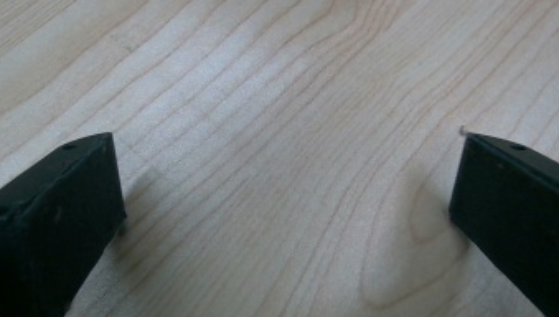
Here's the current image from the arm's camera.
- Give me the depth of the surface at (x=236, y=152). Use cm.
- 10.4 cm
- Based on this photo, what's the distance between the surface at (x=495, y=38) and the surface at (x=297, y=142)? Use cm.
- 7.8 cm
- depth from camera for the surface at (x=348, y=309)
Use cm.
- 9.2 cm
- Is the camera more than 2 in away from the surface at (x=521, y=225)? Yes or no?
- yes
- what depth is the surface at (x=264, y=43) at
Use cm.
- 11.7 cm
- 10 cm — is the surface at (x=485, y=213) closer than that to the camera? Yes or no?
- yes
